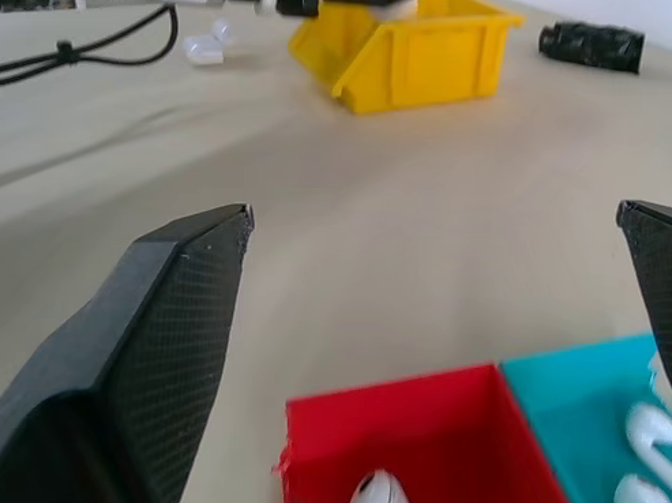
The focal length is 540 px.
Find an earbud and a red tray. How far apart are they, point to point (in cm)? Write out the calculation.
Earbud: at (644, 432), depth ~ 19.3 cm
Red tray: at (450, 432), depth ~ 19.4 cm
Offset in the image plane ~ 7.1 cm
Depth offset = 19.4 - 19.3 = 0.1 cm
Distance = sqrt(offset in the image plane**2 + depth offset**2) = sqrt(7.1**2 + 0.1**2) = 7.1 cm
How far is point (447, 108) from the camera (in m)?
0.47
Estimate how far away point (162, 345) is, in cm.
6.5
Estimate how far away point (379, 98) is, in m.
0.45
